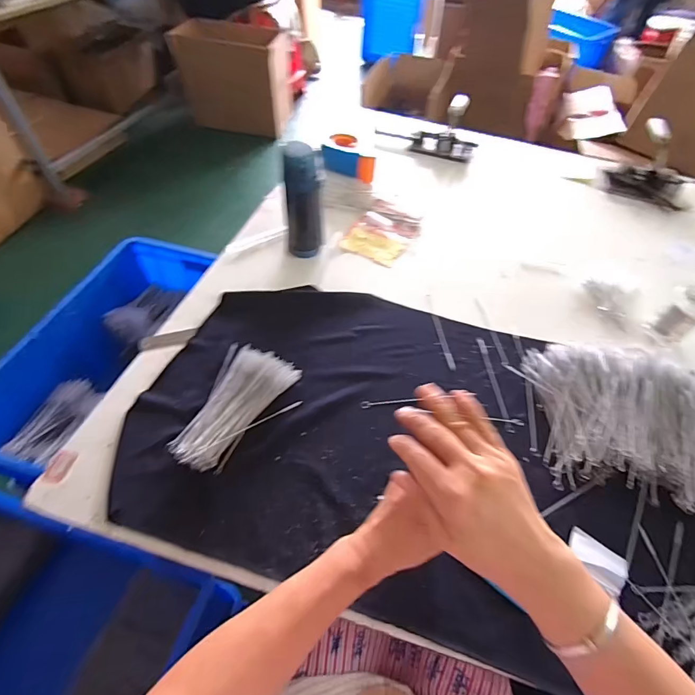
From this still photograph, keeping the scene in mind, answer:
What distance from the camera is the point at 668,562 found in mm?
467

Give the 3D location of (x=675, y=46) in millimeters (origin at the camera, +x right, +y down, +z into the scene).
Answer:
(1195, -1096, 1394)

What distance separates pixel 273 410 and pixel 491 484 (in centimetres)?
35.1

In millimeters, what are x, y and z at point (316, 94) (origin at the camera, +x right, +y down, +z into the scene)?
(-173, -1477, 2365)

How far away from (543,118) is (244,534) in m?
2.098

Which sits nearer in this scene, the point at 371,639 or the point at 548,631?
the point at 548,631

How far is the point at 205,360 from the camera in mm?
598

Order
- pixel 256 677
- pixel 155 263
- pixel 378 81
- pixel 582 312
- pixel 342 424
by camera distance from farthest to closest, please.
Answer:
1. pixel 378 81
2. pixel 155 263
3. pixel 582 312
4. pixel 342 424
5. pixel 256 677

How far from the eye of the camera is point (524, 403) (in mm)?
600

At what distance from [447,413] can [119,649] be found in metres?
0.797

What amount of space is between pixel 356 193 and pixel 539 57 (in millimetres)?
1632

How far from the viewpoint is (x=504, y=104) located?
177.5 centimetres

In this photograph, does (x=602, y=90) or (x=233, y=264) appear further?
(x=602, y=90)

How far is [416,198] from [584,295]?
0.401 metres

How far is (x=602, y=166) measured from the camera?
3.145 ft

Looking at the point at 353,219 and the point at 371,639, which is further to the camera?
the point at 353,219

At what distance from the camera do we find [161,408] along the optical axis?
56.2 cm

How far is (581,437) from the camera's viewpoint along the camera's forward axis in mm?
531

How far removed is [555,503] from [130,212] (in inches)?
81.67

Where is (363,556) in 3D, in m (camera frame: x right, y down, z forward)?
(0.015, 0.181, 0.352)

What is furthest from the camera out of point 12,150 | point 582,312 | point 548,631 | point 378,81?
point 378,81

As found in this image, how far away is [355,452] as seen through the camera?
1.765ft

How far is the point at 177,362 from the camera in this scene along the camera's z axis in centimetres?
60.0
